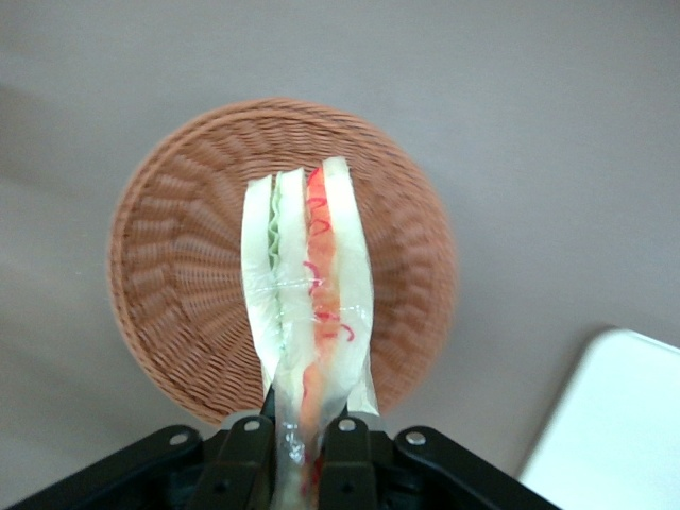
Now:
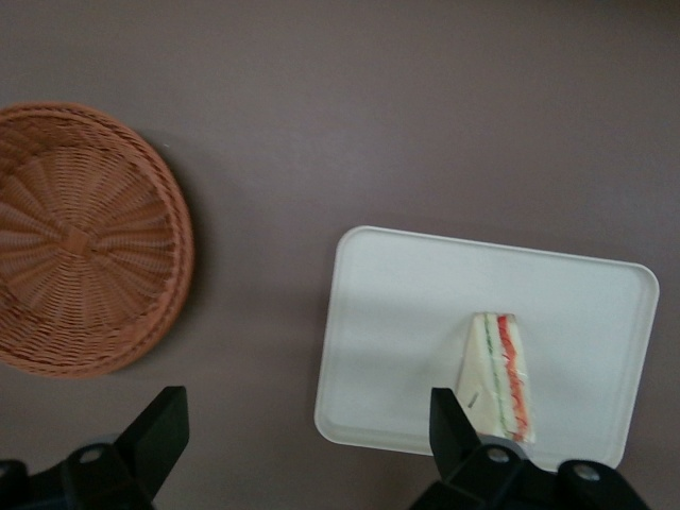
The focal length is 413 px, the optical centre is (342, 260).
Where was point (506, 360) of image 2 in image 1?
out of view
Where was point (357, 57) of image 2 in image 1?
out of view
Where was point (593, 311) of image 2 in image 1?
out of view
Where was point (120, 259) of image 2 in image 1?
hidden
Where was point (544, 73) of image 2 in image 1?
out of view
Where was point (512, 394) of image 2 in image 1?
out of view
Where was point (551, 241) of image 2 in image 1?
out of view
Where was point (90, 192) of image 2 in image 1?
hidden
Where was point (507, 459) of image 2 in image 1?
on the gripper
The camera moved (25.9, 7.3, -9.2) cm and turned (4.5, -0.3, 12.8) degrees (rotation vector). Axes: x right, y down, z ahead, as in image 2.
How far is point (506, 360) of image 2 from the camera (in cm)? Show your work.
In image 1: out of view, so can't triangulate
Depth ≈ 44.6 cm
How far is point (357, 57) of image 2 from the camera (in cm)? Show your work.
In image 1: out of view, so can't triangulate
Depth ≈ 46.2 cm
